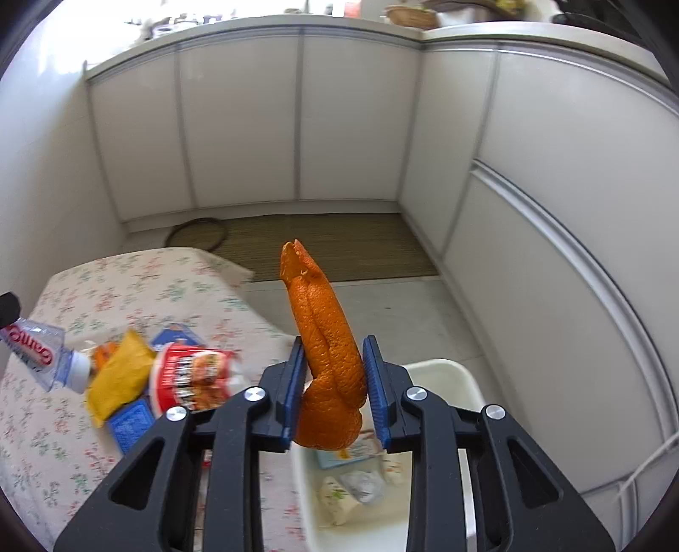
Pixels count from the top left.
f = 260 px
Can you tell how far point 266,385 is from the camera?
8.4 cm.
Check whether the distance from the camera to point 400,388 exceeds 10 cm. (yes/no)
No
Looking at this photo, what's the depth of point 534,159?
Maybe 33.8 cm.
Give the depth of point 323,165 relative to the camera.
It's 85.9 cm away.
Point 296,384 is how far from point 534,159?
52.4 cm or so.
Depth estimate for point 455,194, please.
62.0 cm.
